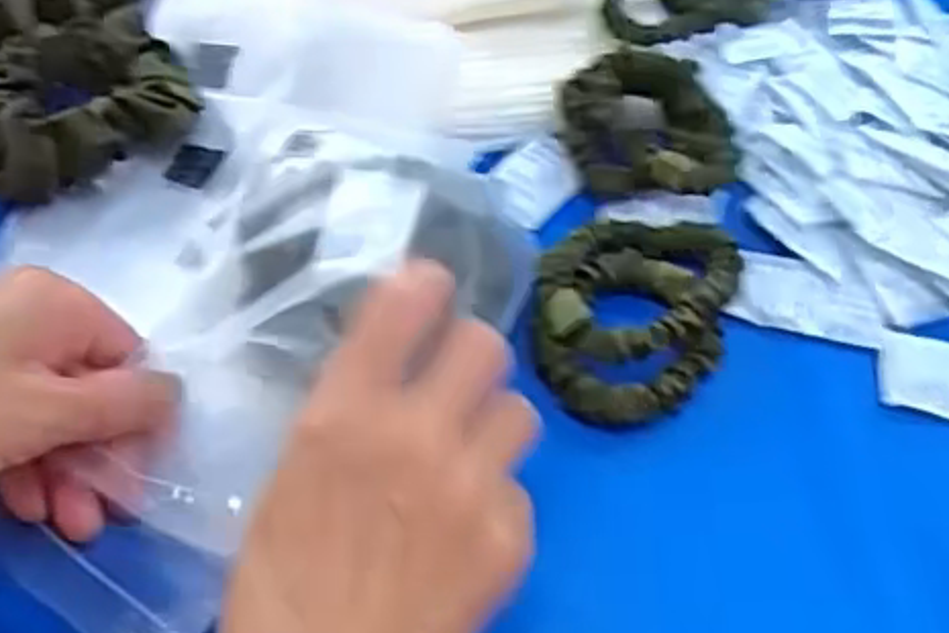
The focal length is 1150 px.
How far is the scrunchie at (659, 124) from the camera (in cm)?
46.9
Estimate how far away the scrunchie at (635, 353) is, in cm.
42.6
